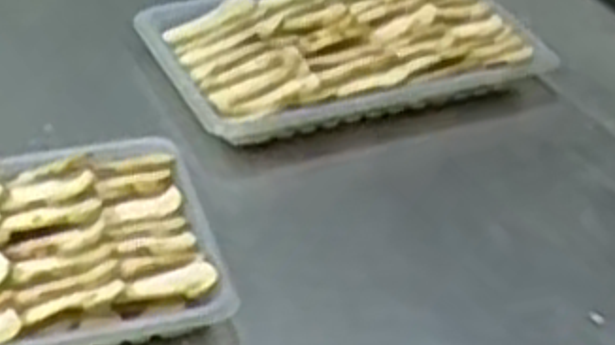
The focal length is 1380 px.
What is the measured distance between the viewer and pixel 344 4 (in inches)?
31.90

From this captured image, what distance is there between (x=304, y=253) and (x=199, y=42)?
6.95 inches

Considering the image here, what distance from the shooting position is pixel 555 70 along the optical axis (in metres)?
0.784

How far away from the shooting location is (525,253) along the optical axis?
0.666m

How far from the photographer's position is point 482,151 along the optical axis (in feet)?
2.385

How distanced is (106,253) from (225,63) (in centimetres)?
17.1

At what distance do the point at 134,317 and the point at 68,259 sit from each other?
43 mm

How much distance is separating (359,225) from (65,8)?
0.288m

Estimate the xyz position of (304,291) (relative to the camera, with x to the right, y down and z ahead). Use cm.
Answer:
(-0.1, 5.4, 63.1)

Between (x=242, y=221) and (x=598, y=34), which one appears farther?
(x=598, y=34)

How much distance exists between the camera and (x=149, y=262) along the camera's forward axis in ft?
2.047

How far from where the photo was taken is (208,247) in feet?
2.107

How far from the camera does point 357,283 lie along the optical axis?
0.638 m

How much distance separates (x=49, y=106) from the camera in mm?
772

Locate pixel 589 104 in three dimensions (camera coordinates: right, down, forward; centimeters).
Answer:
(15.8, -3.8, 77.5)

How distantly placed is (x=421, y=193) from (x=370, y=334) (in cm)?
10.5

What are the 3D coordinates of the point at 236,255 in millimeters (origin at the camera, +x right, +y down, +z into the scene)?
(-33, 39, 644)

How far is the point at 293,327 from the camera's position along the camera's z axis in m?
0.615

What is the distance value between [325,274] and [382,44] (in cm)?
19.0

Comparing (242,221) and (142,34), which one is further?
(142,34)
